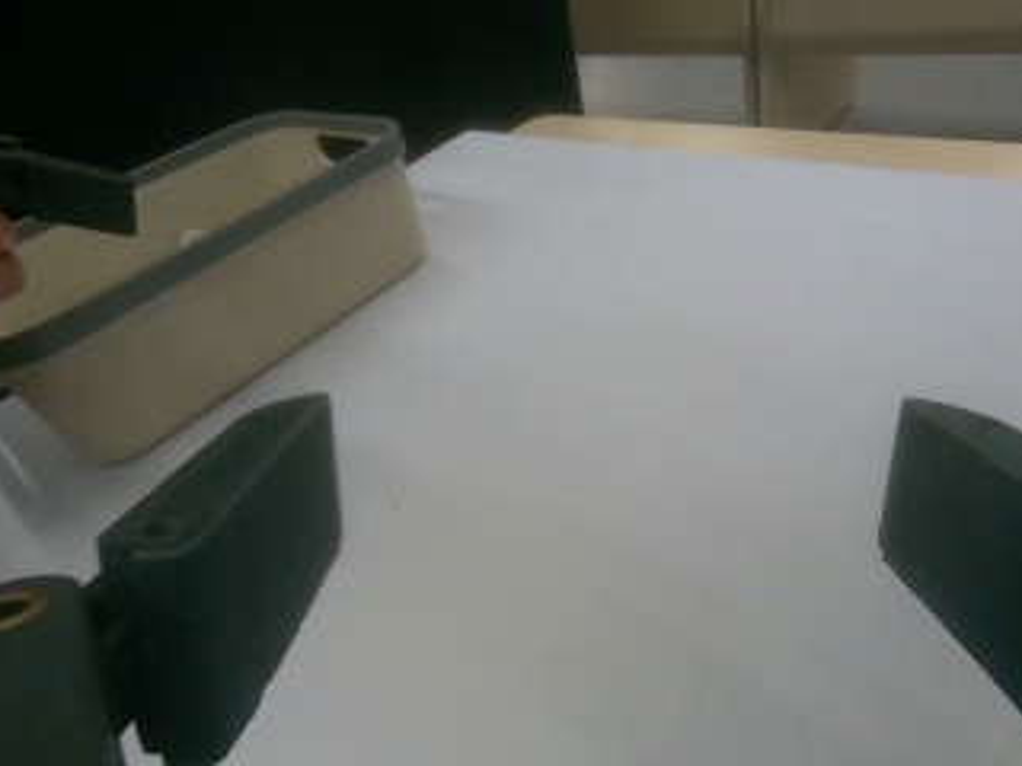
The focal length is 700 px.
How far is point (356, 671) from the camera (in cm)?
24.5
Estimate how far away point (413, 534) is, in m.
0.289
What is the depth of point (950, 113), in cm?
194.1
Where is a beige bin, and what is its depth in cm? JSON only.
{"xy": [154, 314], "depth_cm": 35.0}
